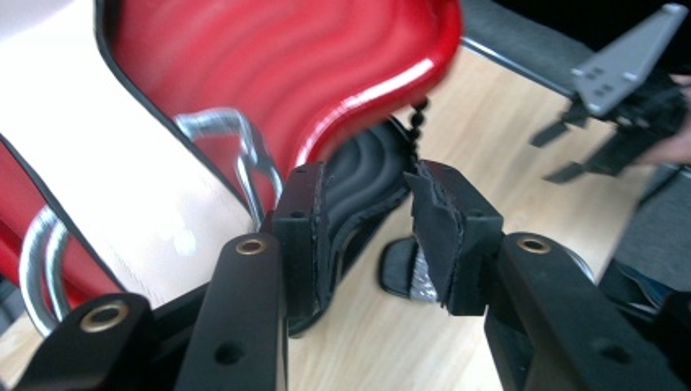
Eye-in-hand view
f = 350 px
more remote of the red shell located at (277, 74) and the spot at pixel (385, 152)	spot at pixel (385, 152)
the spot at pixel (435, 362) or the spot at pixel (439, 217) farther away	spot at pixel (435, 362)
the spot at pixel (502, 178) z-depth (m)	0.51
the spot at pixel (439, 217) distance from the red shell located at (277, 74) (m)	0.15
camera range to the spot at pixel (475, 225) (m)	0.08
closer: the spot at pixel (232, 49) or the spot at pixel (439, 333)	spot at pixel (232, 49)
